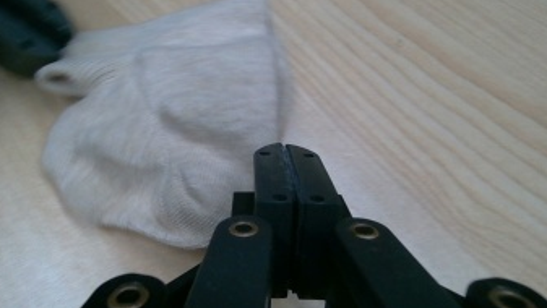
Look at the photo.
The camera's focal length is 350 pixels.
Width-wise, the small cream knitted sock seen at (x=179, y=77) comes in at 76mm.
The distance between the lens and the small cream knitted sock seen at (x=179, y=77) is 107mm.
